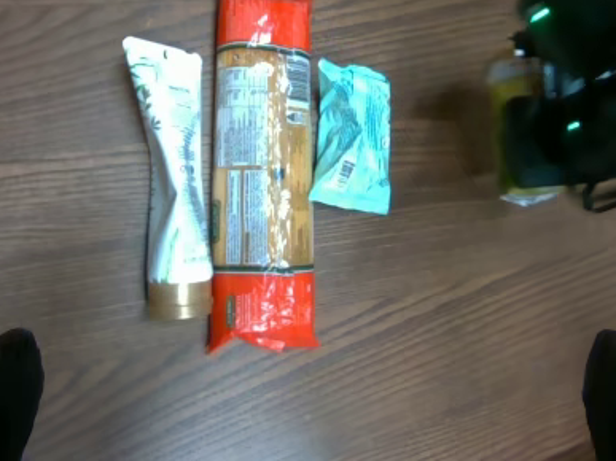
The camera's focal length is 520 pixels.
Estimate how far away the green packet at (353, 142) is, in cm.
45.1
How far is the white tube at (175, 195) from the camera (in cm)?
40.2
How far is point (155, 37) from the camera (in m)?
0.436
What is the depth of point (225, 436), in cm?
41.2
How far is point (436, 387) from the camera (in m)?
0.472
